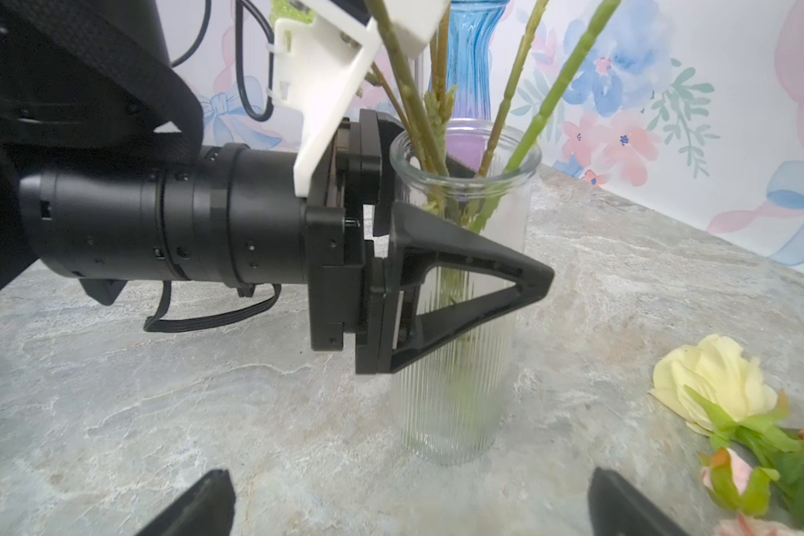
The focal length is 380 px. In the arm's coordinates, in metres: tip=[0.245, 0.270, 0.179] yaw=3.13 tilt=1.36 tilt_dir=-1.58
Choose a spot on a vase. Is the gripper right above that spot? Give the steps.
Vase: at (449, 394)
Spot straight below the gripper: below the image
Error right in the image ~ 0.026 m
Error up in the image ~ 0.094 m
Image right, in the arm's axes = (cos(yaw), sin(yaw)) = (cos(3.13), sin(3.13)) = (-1.000, 0.012)
Image up, in the arm's axes = (-sin(yaw), cos(yaw)) = (-0.012, -1.000)
Move = error right * image right + error up * image up = 0.026 * (-1.000, 0.012) + 0.094 * (-0.012, -1.000) = (-0.027, -0.094) m
Goal = tip + move = (0.245, 0.270) + (-0.027, -0.094) = (0.218, 0.176) m
Distance to move = sqrt((-0.027)**2 + (-0.094)**2) = 0.098 m
Lined up (within 0.02 m)? 0.098 >= 0.02, so no
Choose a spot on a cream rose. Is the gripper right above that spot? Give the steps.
Cream rose: at (706, 368)
Spot straight below the gripper: below the image
Error right in the image ~ 0.217 m
Error up in the image ~ 0.129 m
Image right, in the arm's axes = (cos(yaw), sin(yaw)) = (cos(3.13), sin(3.13)) = (-1.000, 0.012)
Image up, in the arm's axes = (-sin(yaw), cos(yaw)) = (-0.012, -1.000)
Move = error right * image right + error up * image up = 0.217 * (-1.000, 0.012) + 0.129 * (-0.012, -1.000) = (-0.219, -0.126) m
Goal = tip + move = (0.245, 0.270) + (-0.219, -0.126) = (0.026, 0.144) m
Distance to move = sqrt((-0.219)**2 + (-0.126)**2) = 0.253 m
Lined up (within 0.02 m)? 0.253 >= 0.02, so no
